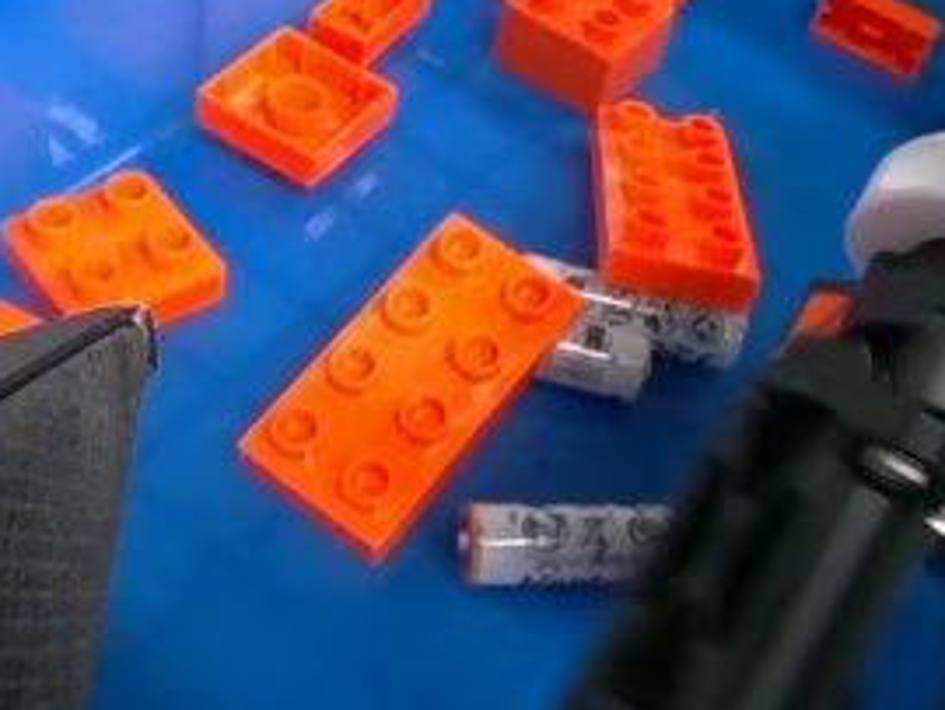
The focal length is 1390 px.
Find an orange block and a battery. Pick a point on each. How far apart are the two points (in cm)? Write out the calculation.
Orange block: pixel (467, 320), depth ≈ 24.6 cm
Battery: pixel (512, 540), depth ≈ 22.0 cm
Gap across the image ≈ 3.5 cm
Depth gap = 24.6 − 22.0 = 2.6 cm
Straight-line distance = √(gap across the image² + depth gap²) = √(3.5² + 2.6²) = 4.4 cm
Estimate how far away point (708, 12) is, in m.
0.36
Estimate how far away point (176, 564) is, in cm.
22.0
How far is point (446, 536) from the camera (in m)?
0.23
